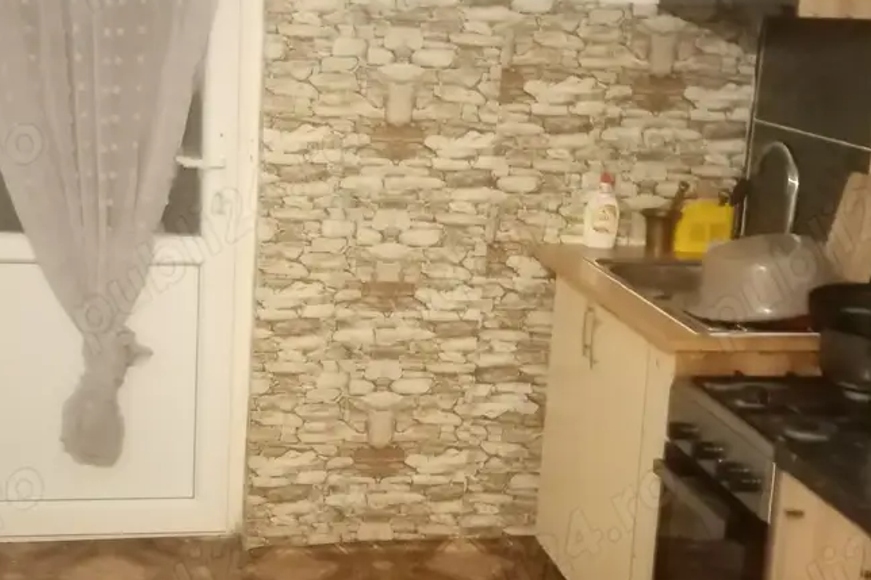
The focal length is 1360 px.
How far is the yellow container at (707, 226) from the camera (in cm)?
381.1
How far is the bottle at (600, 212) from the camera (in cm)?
390.7
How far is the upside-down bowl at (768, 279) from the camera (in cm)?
311.5
